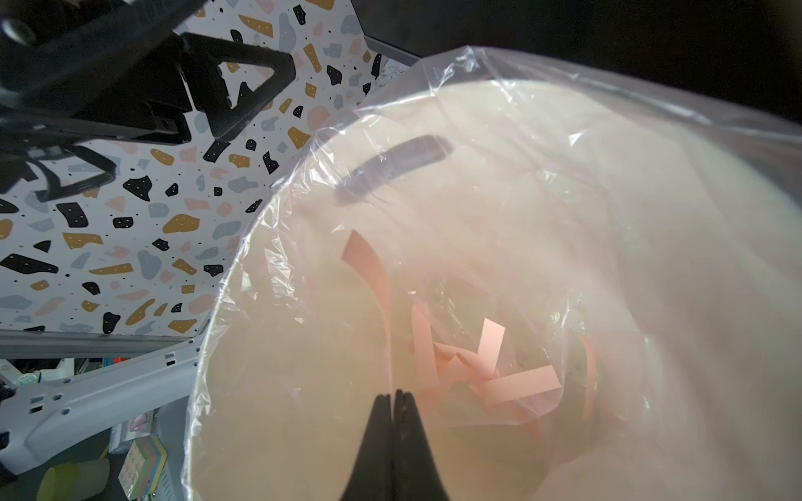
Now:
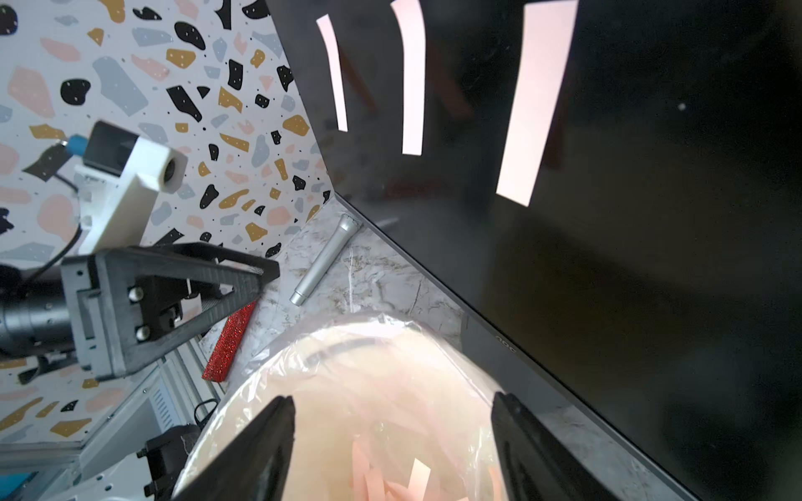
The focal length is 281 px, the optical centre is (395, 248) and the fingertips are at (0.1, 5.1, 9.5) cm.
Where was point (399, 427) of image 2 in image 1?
[464, 286]
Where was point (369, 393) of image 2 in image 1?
[425, 236]
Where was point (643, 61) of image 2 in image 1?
out of view
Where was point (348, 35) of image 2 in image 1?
out of view
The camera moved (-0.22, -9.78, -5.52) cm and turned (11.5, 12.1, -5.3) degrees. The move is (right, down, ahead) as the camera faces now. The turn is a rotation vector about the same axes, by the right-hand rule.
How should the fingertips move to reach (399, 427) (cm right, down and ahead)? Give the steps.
Same point in image 1: (464, 286)
Lens distortion: small, but non-square pixels can throw off triangulation
Estimated depth ≈ 31.7 cm
Right of the camera ≈ 0.5 cm
Down from the camera ≈ 18.9 cm
From the fingertips = (right, down, depth) - fingertips = (0.5, 18.9, 31.7) - (0.1, 5.1, 9.5) = (0.4, 13.8, 22.2) cm
Between the fingers? no
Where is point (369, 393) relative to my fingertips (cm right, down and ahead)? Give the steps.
Same point in image 1: (425, 236)
Lens distortion: small, but non-square pixels can throw off triangulation
Estimated depth ≈ 28.3 cm
Right of the camera ≈ -2.6 cm
Down from the camera ≈ 13.7 cm
From the fingertips = (right, down, depth) - fingertips = (-2.6, 13.7, 28.3) - (0.1, 5.1, 9.5) = (-2.7, 8.6, 18.8) cm
Between the fingers? no
